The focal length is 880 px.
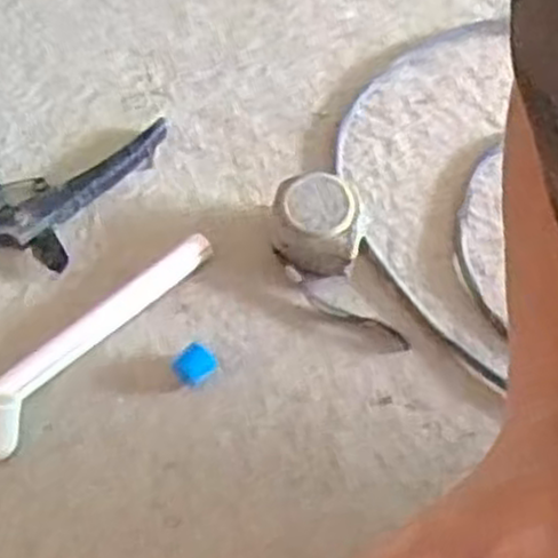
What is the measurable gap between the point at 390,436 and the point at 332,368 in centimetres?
6.0

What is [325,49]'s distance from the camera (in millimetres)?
754

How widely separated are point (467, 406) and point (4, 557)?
0.305 meters

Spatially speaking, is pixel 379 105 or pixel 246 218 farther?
pixel 379 105

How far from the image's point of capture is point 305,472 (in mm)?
538

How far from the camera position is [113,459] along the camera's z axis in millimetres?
536

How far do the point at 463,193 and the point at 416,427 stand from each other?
199 millimetres

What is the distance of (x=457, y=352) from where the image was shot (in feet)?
1.956

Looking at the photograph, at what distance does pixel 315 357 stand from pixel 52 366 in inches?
6.84

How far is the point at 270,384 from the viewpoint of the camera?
1.887ft

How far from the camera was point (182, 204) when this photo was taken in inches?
25.86

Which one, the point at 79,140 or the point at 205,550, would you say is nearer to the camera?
the point at 205,550

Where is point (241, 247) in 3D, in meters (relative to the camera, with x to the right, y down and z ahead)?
(-0.027, -0.022, 0.636)

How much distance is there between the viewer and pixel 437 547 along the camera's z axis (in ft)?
0.743

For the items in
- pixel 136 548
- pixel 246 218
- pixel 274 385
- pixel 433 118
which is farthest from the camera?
pixel 433 118

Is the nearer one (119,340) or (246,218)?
(119,340)

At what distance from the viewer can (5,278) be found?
0.601 metres

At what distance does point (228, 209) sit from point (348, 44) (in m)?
0.201

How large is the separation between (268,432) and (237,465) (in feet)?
0.101

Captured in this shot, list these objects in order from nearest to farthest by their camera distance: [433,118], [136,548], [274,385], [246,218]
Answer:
[136,548]
[274,385]
[246,218]
[433,118]

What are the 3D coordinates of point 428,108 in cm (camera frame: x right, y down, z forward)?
(11.5, -13.2, 72.2)

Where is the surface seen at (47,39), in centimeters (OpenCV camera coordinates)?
(-19.2, -19.7, 73.4)

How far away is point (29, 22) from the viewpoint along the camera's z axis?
0.743 metres
